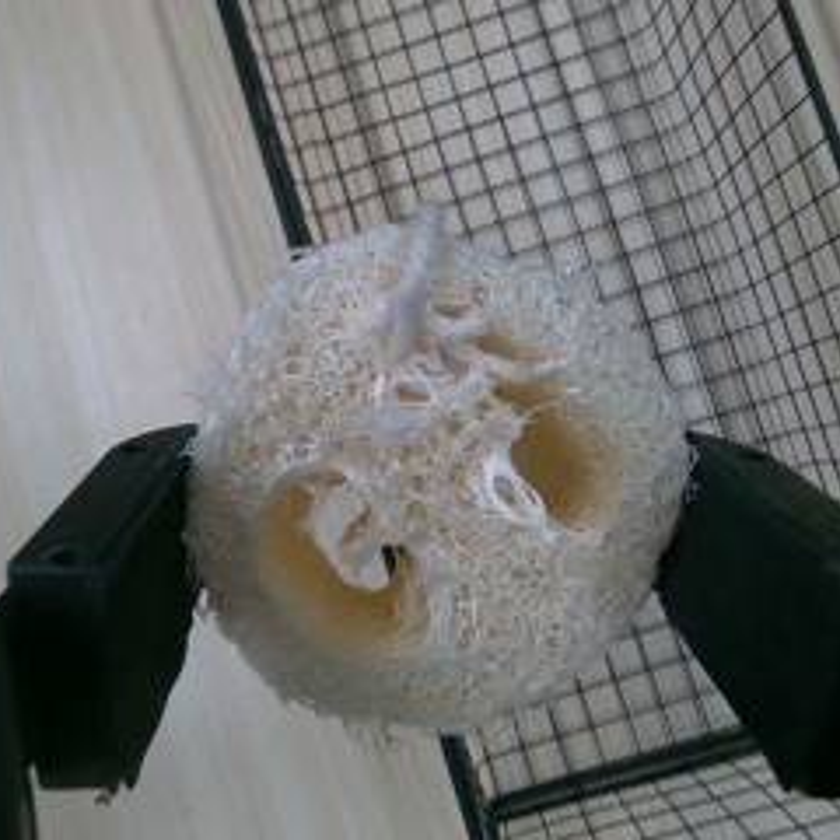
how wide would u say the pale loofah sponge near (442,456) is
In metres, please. approx. 0.050m
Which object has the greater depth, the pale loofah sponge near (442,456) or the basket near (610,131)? the basket
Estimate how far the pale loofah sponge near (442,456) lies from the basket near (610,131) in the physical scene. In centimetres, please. approx. 24.7cm
